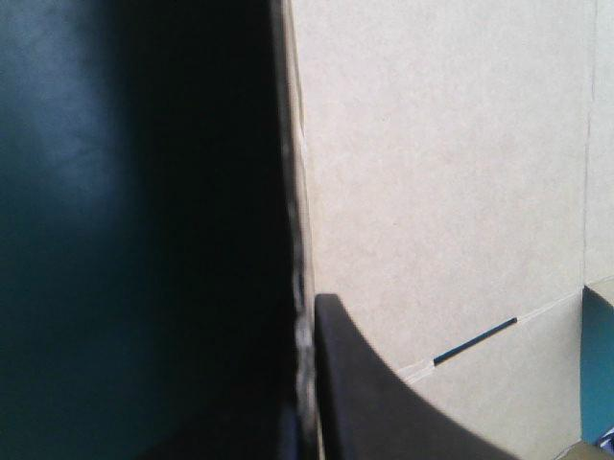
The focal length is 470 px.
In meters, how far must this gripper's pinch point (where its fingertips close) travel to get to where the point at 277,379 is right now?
0.041

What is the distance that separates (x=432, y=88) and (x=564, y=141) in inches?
3.55

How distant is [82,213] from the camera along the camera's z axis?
0.447ft

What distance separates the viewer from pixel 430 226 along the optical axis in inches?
8.00

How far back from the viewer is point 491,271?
22.7 cm

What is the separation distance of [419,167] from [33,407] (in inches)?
6.18

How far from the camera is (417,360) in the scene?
0.700 feet

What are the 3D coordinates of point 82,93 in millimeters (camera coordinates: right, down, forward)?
(-61, -31, 131)

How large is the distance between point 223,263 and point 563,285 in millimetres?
193

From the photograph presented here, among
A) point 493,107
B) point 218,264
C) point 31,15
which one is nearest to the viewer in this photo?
point 31,15

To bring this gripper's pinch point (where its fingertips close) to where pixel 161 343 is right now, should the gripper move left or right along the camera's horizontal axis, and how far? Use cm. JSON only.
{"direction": "left", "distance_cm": 4.7}

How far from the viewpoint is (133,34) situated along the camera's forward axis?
5.32 inches

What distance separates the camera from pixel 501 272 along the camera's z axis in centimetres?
23.0

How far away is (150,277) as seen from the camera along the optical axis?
0.148m

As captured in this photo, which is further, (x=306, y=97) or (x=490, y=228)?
(x=490, y=228)

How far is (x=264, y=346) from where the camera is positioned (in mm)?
92

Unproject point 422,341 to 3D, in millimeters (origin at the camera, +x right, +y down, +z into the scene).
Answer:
(53, 61, 213)

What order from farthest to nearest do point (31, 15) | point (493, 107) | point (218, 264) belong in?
point (493, 107) → point (218, 264) → point (31, 15)

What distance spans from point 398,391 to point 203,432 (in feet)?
0.098

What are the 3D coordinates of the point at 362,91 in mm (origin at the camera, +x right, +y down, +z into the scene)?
(22, -43, 175)

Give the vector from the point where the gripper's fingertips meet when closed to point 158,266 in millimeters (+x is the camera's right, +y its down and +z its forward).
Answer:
(-47, -13, 29)

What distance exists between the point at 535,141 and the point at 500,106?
30 mm

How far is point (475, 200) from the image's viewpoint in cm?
21.4

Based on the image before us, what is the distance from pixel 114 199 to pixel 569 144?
0.214 meters

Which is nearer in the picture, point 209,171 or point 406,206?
point 209,171

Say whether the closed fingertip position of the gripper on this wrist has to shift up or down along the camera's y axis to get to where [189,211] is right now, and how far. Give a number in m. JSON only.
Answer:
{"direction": "up", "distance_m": 0.030}
